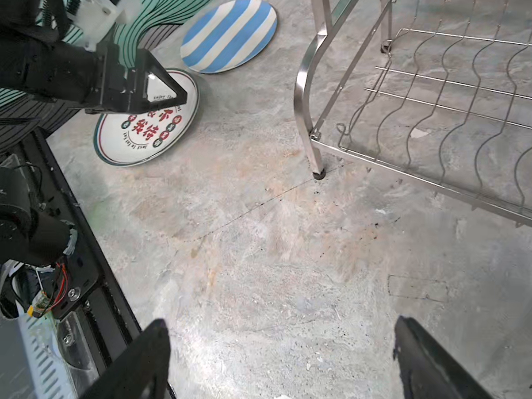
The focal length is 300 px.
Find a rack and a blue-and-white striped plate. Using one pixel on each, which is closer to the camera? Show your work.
Rack: pixel (520, 102), depth ≈ 36.4 cm
Blue-and-white striped plate: pixel (228, 36), depth ≈ 59.3 cm
Depths: 36.4 < 59.3
Answer: rack
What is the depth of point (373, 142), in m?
0.391
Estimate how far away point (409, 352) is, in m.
0.086
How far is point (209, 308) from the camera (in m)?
0.342
